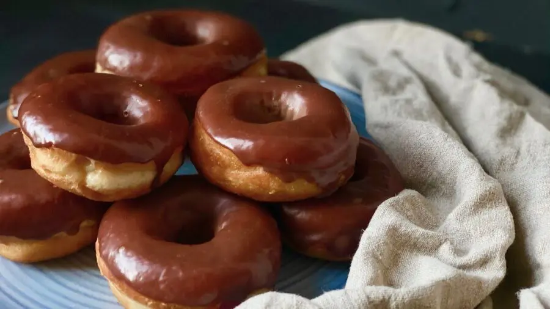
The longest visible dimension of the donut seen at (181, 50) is 0.09 m.
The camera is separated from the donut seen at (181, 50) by 0.49 m.
